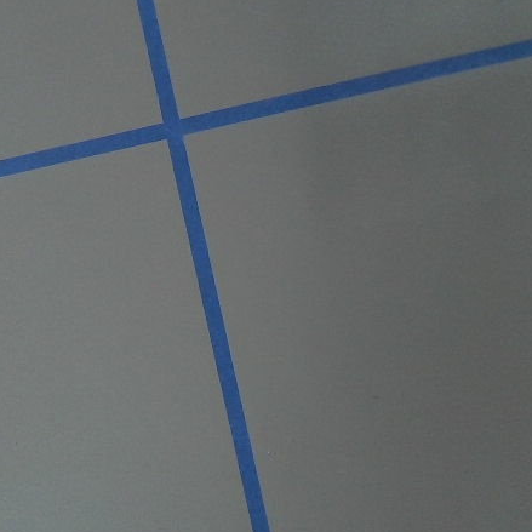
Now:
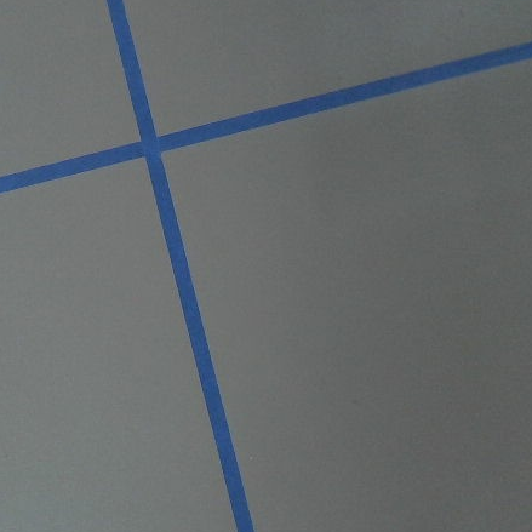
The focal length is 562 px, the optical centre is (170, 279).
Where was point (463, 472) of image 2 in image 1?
[485, 472]
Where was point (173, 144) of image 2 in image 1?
[196, 127]
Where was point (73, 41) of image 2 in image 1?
[95, 18]
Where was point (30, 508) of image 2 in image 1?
[40, 498]
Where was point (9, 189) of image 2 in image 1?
[25, 170]
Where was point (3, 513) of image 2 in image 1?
[11, 502]
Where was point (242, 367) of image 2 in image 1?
[262, 360]
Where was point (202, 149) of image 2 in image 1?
[227, 133]
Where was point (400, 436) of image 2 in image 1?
[422, 435]
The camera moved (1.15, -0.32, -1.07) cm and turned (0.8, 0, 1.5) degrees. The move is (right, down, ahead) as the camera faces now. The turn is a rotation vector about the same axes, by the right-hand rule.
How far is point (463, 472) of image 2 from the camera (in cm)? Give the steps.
Match in image 1: (485, 472)
Lens distortion: small
Without the rotation = (485, 472) rotated by (-0.8, 0, -1.5) degrees = (492, 472)
Disparity in x = 492 − 463 = 29 px
Pixels from centre = 492 − 170 = 322 px
Depth = (focal length × move right − pixels from centre × move ahead) / disparity = (562 × 1.15 − 322 × (-1.07)) / 29 = (646.3 − (-344.54)) / 29 = 990.84 / 29 = 34.2 cm
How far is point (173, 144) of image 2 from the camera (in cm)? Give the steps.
Match in image 1: (196, 127)
Lens distortion: small
Without the rotation = (196, 127) rotated by (-0.8, 0, -1.5) degrees = (192, 135)
Disparity in x = 192 − 173 = 19 px
Pixels from centre = 192 − 170 = 22 px
Depth = (focal length × move right − pixels from centre × move ahead) / disparity = (562 × 1.15 − 22 × (-1.07)) / 19 = (646.3 − (-23.54)) / 19 = 669.84 / 19 = 35.3 cm
